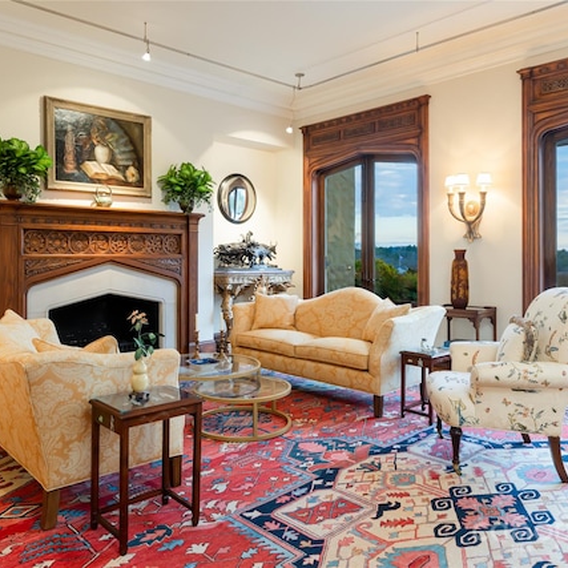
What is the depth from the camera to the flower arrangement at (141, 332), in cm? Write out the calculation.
Edges: (137, 309), (146, 357)
True span across the view ≈ 24.0 cm
Span in pixels = √((146 - 137)² + (357 - 309)²) = 49 px
Focal length ≈ 510 px
Depth = focal length · true span / span in pixels = 510 · 24.0 / 49 = 249.8 cm
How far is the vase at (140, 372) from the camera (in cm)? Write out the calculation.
Edges: (140, 357), (140, 393)
True span across the view ≈ 17.2 cm
Span in pixels = 393 - 357 = 36 px
Depth = focal length · true span / span in pixels = 510 · 17.2 / 36 = 243.7 cm
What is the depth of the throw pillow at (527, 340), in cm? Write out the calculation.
Edges: (519, 315), (531, 361)
True span across the view ≈ 28.9 cm
Span in pixels = √((531 - 519)² + (361 - 315)²) = 48 px
Depth = focal length · true span / span in pixels = 510 · 28.9 / 48 = 307.1 cm
